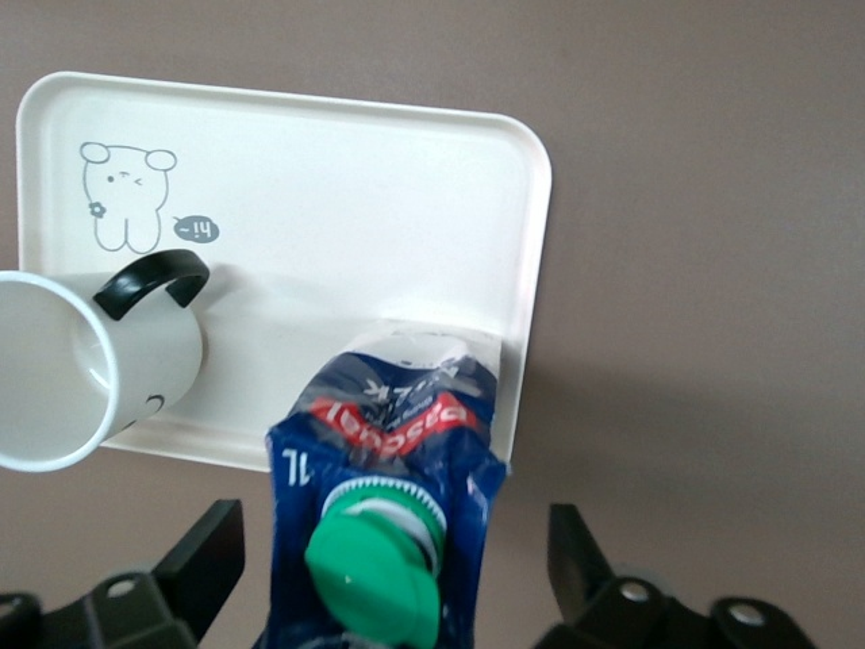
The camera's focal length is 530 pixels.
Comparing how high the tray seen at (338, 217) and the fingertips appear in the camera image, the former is higher.
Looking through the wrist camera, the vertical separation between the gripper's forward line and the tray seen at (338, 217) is 106 millimetres up.
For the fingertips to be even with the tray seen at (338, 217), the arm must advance 153 millimetres.
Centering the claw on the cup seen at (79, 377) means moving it 191 millimetres left and 15 millimetres up.
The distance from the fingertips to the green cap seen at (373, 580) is 54 millimetres.
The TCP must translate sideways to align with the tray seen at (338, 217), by 44 millimetres left.
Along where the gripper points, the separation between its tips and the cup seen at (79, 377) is 136 millimetres.
